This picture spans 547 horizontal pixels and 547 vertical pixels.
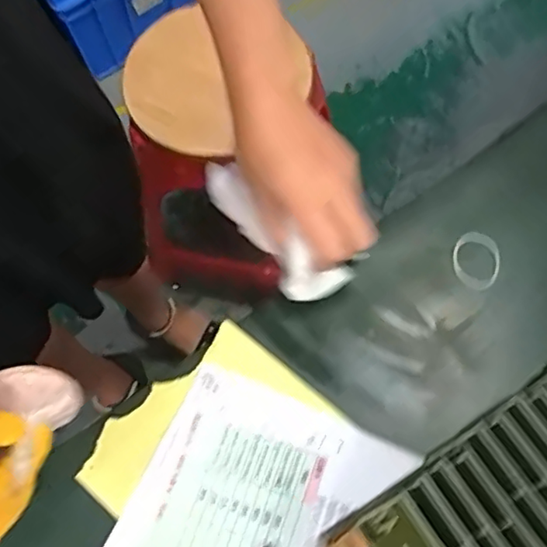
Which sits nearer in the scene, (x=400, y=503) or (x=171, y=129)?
(x=400, y=503)

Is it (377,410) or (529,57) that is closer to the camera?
(377,410)

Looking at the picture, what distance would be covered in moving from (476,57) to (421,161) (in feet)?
1.143

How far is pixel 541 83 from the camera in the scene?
53.83 inches

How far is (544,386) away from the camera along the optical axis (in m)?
0.317

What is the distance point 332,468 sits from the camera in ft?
1.350

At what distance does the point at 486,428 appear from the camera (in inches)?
12.31

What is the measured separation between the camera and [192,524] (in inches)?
15.78

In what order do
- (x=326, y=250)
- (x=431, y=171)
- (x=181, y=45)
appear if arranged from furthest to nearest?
(x=431, y=171) → (x=181, y=45) → (x=326, y=250)

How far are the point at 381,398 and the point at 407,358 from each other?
0.036 metres

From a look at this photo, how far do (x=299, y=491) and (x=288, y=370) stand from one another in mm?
87

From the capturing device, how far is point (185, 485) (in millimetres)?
411

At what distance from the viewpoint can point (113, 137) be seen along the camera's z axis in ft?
2.202

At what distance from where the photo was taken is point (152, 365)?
1166 mm

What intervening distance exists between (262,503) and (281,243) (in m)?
0.183

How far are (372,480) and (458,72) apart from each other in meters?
1.311

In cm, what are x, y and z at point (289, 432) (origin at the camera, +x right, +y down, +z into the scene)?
(1.2, 11.5, 41.8)

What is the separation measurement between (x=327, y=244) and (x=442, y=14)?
1.453m

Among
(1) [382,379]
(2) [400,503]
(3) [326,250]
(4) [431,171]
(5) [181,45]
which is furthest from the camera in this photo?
(4) [431,171]

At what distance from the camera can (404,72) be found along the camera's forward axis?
1.512 meters

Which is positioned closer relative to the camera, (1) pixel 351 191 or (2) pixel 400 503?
(2) pixel 400 503

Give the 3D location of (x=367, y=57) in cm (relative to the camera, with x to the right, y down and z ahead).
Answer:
(25.1, -57.1, 156.3)

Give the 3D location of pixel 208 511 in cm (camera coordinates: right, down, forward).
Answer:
(-4.5, 16.6, 40.3)
